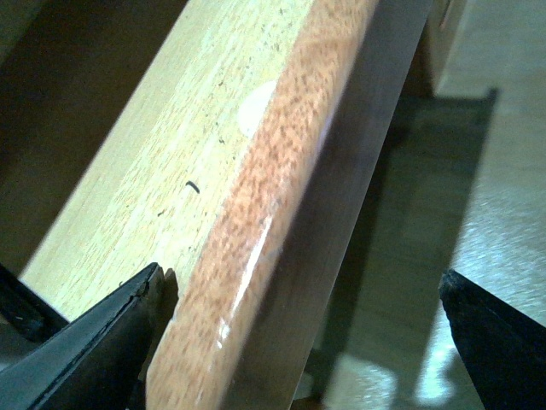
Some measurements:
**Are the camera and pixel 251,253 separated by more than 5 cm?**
Yep.

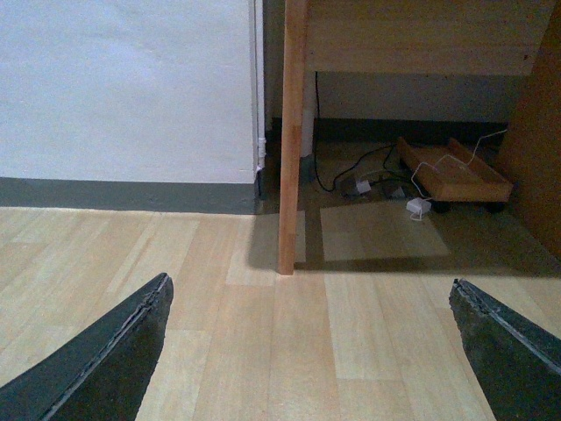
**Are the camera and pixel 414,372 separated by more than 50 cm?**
Yep.

